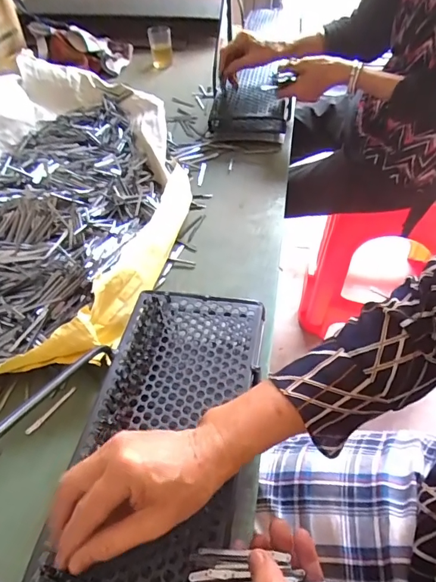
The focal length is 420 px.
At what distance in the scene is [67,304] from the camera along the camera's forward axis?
53.5 cm

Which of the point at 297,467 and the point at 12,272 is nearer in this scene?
the point at 297,467

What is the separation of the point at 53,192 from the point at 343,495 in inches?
23.31

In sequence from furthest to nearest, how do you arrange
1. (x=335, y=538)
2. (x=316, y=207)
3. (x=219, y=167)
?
(x=316, y=207) → (x=219, y=167) → (x=335, y=538)

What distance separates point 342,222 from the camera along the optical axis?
973 mm

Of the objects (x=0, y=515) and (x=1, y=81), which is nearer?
(x=0, y=515)

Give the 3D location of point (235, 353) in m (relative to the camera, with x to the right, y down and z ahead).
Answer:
(0.018, 0.065, 0.442)

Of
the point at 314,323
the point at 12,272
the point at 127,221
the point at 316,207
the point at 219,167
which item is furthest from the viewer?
the point at 314,323

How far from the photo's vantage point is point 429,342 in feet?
1.073

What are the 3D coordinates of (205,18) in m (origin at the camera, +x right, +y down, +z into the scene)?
(-0.038, -0.851, 1.325)

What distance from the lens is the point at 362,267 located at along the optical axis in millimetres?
1568

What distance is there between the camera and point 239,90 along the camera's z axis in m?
0.898

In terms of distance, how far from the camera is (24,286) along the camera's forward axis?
57.4cm

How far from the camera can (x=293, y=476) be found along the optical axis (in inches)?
18.03

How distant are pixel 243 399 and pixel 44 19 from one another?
1312 mm

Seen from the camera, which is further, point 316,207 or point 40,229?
point 316,207

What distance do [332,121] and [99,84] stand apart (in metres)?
0.606

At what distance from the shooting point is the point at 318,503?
432 millimetres

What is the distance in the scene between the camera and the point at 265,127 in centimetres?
83.8

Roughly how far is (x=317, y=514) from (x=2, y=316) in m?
0.440

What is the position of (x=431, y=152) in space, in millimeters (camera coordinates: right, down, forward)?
(398, -257, 791)

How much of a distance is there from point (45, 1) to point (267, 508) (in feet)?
5.818

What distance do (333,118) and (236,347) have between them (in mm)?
910
